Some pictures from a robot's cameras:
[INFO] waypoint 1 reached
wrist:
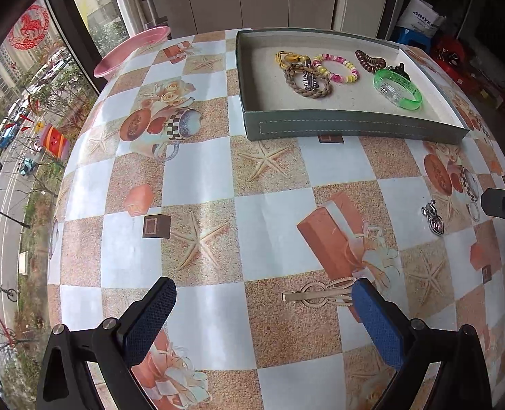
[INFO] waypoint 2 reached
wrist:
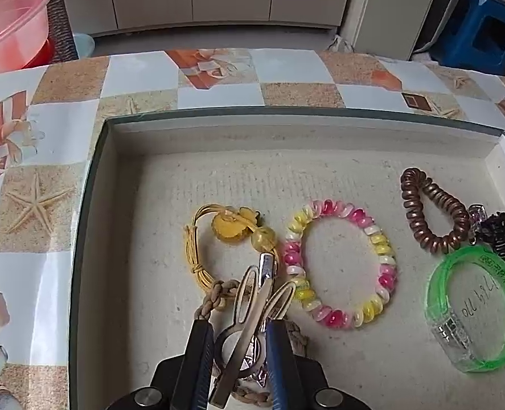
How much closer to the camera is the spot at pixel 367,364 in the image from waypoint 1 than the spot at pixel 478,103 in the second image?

18.8 centimeters

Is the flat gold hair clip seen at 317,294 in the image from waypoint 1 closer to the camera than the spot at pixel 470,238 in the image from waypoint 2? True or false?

true

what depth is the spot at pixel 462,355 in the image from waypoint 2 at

approx. 15.4 centimeters

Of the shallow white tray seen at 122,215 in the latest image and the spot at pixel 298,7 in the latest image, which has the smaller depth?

the shallow white tray seen at 122,215 in the latest image

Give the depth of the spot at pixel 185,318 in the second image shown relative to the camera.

approx. 16.4 centimeters

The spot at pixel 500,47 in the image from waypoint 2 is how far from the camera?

approx. 118.6 centimeters

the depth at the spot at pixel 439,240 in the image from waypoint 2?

approx. 18.5 centimeters

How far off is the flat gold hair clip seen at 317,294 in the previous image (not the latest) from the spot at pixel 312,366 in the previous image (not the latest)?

approx. 5.6 centimeters

